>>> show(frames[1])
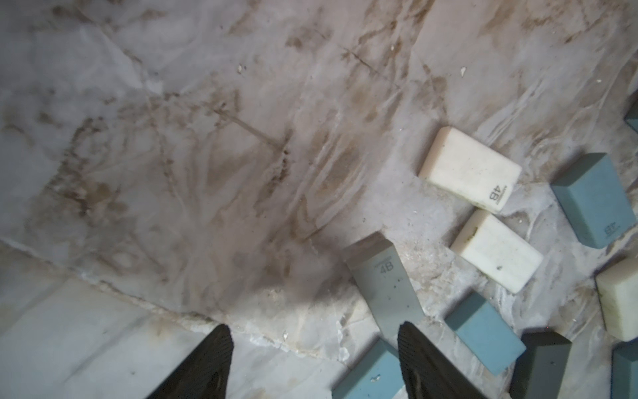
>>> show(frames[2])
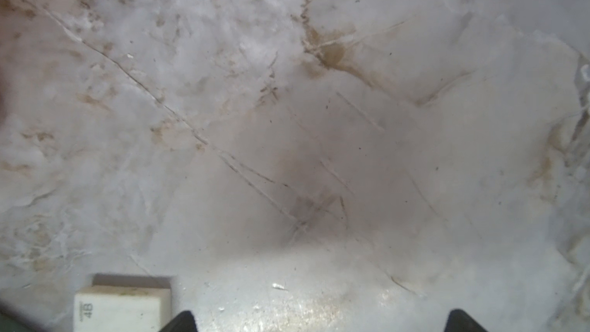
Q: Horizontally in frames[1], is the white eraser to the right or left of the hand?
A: right
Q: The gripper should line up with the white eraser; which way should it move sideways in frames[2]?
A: left
